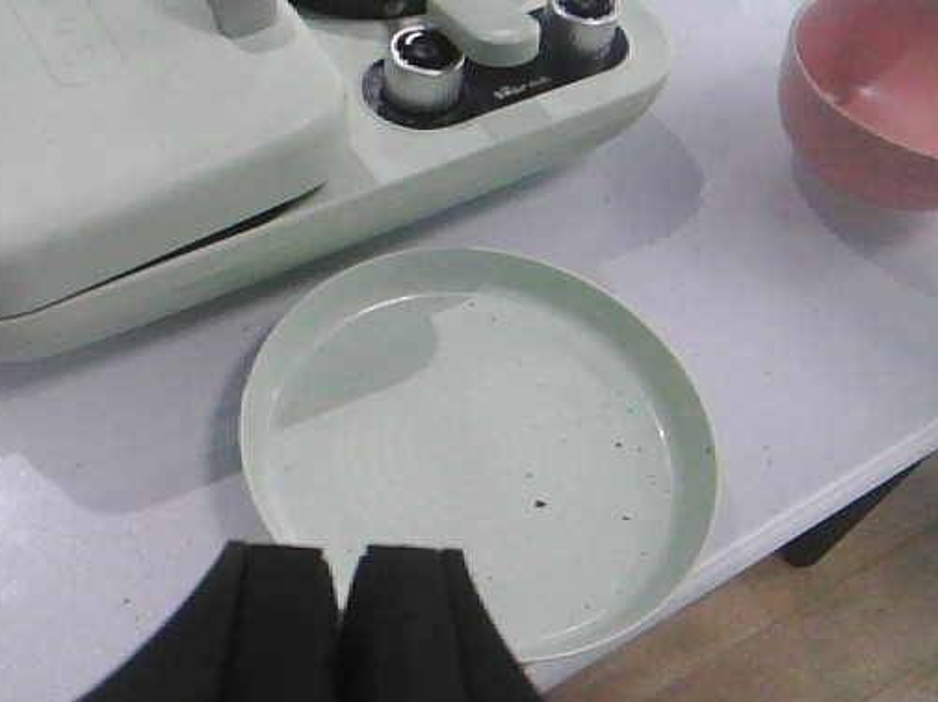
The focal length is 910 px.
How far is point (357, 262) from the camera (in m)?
0.419
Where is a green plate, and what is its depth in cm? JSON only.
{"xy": [469, 400], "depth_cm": 37.9}
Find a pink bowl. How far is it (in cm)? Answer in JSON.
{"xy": [857, 93], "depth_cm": 48.2}
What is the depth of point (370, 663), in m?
0.088
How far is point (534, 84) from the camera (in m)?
0.405
